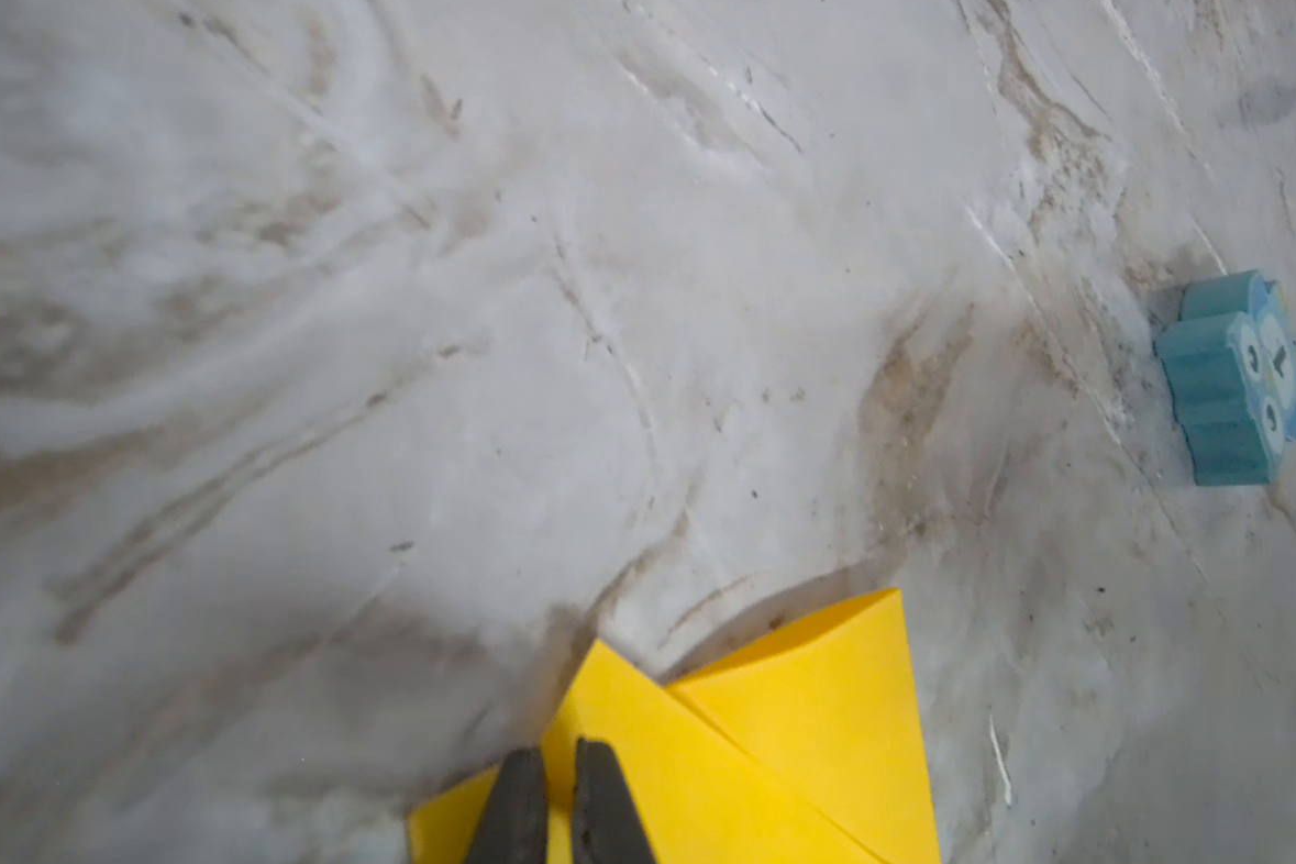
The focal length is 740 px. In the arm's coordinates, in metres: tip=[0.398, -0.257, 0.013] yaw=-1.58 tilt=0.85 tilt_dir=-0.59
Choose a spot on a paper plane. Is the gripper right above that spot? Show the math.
Paper plane: at (749, 818)
Spot straight below the gripper: (527, 790)
Offset right in the picture ≈ 0.037 m
Offset up in the picture ≈ -0.009 m
Picture right, in the arm's axes = (cos(yaw), sin(yaw)) = (cos(-1.58), sin(-1.58)) = (-0.009, -1.000)
Picture up, in the arm's axes = (-sin(yaw), cos(yaw)) = (1.000, -0.009)
Move = offset right × picture right + offset up × picture up = 0.037 × (-0.009, -1.000) + (-0.009) × (1.000, -0.009) = (-0.009, -0.037) m
Target = tip + move = (0.398, -0.257) + (-0.009, -0.037) = (0.389, -0.294) m
Length of the move = √((-0.009)² + (-0.037)²) = 0.038 m
Lined up (within 0.02 m)? 0.038 ≥ 0.02, so no
